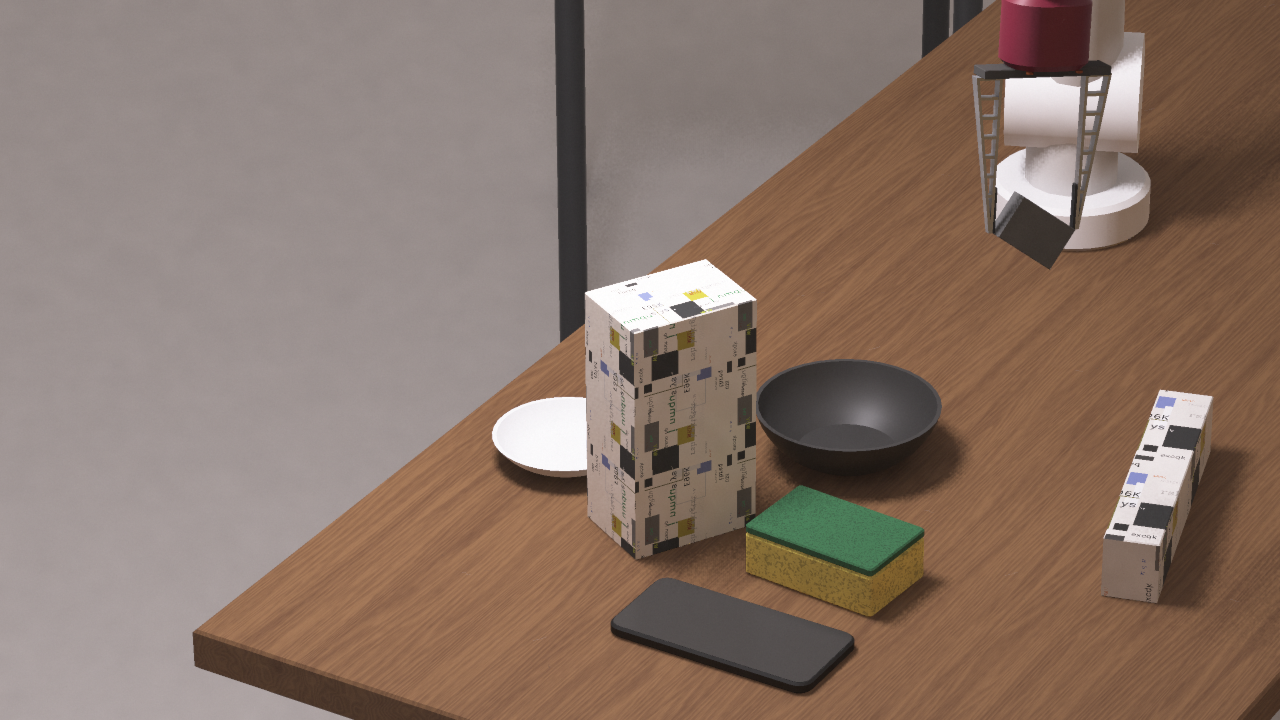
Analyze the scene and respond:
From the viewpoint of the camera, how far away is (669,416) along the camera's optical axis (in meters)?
3.167

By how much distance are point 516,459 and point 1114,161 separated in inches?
22.84

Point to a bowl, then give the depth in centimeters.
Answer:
(545,436), 334.4 centimeters

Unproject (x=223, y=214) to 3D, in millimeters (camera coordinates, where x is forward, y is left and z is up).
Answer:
(5079, 439, 153)

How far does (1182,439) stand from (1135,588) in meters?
0.145

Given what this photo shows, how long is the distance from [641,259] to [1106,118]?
4.860 feet

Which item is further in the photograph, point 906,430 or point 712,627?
point 906,430

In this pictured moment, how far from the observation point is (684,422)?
3.176 m

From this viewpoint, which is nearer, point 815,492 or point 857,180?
point 815,492

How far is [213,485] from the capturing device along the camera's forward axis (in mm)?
4585

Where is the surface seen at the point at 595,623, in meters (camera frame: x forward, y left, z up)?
(3.137, 0.029, -0.172)

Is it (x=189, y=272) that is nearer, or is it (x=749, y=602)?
(x=749, y=602)

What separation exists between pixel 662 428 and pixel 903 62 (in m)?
2.276

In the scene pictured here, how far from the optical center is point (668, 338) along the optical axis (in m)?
3.138

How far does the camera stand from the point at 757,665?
307.6 centimetres

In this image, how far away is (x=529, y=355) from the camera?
15.765 ft

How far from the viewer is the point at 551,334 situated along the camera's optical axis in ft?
15.890

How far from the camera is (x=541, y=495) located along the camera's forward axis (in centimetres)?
328.1

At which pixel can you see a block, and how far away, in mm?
(1032, 230), 3079 mm
